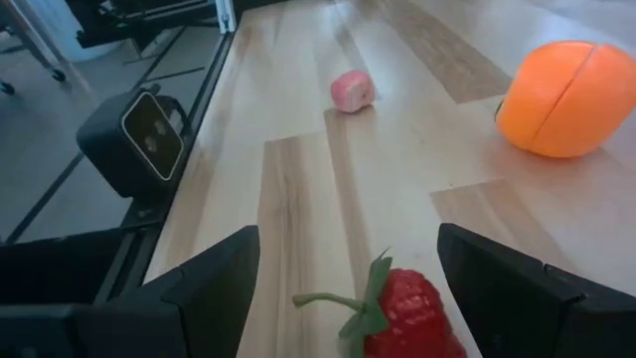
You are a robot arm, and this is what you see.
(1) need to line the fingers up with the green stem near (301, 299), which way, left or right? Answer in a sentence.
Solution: For alignment with the green stem near (301, 299), the direction of travel is left.
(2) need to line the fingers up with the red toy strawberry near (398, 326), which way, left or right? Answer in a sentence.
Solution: For alignment with the red toy strawberry near (398, 326), the direction of travel is right.
